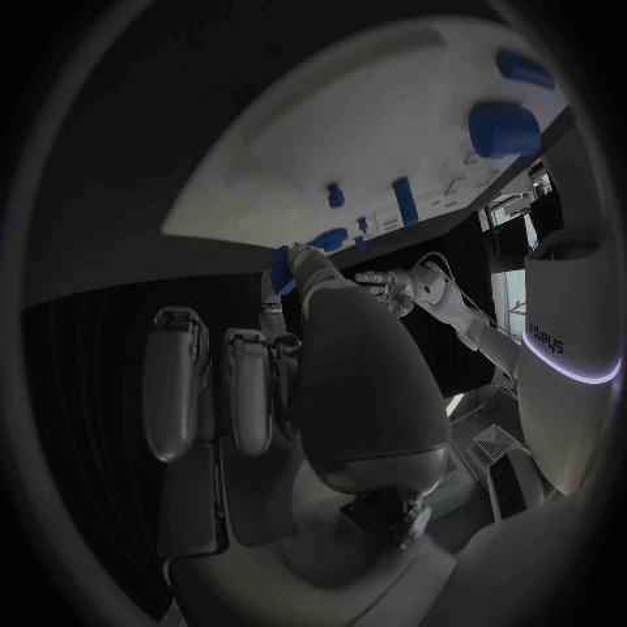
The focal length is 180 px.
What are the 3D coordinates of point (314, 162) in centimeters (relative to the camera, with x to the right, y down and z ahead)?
(0.3, -7.7, 9.7)

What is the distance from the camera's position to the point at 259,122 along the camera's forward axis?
2.62 inches

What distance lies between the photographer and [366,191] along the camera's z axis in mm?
150

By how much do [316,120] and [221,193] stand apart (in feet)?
0.283

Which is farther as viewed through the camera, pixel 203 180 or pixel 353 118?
pixel 203 180

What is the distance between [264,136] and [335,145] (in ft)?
0.140

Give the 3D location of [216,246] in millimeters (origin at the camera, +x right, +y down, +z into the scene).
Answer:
(-120, -69, 205)

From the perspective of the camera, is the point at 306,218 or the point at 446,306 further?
the point at 446,306

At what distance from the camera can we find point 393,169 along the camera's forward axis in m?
0.118

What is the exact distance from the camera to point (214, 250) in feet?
0.704

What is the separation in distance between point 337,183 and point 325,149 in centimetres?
4.3

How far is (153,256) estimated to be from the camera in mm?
154

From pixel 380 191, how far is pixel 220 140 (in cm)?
14.8

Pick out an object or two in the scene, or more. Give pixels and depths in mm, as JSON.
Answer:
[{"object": "board", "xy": [392, 131], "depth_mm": 78}]

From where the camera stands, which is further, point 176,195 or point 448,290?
point 448,290

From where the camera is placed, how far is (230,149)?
0.262 feet

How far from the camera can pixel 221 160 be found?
84 mm

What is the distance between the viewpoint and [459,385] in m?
1.136
